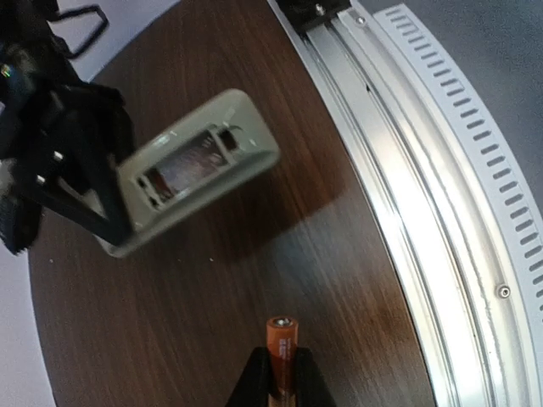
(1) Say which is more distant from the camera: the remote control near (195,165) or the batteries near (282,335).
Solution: the remote control
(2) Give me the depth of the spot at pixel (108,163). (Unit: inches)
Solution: 5.5 inches
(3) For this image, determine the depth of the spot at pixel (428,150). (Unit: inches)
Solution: 7.9 inches
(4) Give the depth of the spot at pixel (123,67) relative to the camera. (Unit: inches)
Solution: 15.8 inches
